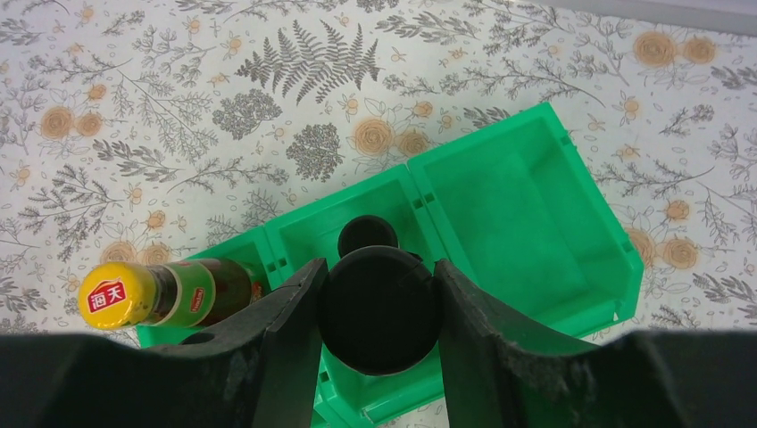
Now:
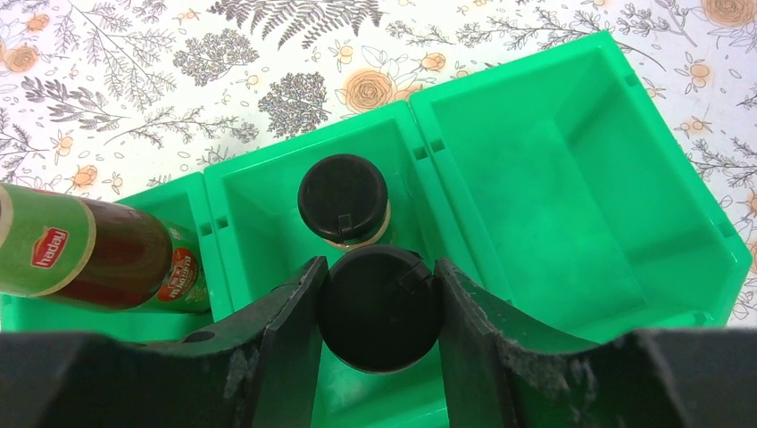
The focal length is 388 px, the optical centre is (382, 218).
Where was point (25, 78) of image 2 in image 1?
[95, 141]
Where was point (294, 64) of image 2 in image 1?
[311, 117]
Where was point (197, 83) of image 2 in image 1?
[235, 137]
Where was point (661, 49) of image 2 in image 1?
[601, 89]
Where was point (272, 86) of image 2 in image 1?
[295, 136]
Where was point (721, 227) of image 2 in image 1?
[624, 246]
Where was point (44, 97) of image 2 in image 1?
[113, 156]
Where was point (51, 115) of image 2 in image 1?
[121, 171]
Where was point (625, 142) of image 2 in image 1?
[564, 181]
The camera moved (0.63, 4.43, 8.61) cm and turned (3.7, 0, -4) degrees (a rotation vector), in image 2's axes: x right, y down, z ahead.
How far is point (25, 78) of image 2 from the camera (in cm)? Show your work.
In image 1: (95, 141)
Lens distortion: small
Without the rotation = (95, 141) rotated by (-3.7, 0, 4) degrees = (104, 147)
Parallax in x = 104 − 25 = 79 px
Pixels from centre = 104 − 382 = -278 px
Depth = (focal length × move right − pixels from centre × move ahead) ÷ parallax = (388 × 0.63 − (-278) × 8.61) ÷ 79 = (244.44 − (-2393.58)) ÷ 79 = 2638.02 ÷ 79 = 33.4 cm
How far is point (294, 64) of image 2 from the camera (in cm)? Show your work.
In image 1: (311, 117)
Lens distortion: small
Without the rotation = (311, 117) rotated by (-3.7, 0, 4) degrees = (318, 139)
Parallax in y = 139 − 64 = 75 px
Pixels from centre = 139 − 218 = -79 px
Depth = (focal length × move down − pixels from centre × move ahead) ÷ parallax = (388 × 4.43 − (-79) × 8.61) ÷ 75 = (1718.84 − (-680.19)) ÷ 75 = 2399.03 ÷ 75 = 32.0 cm
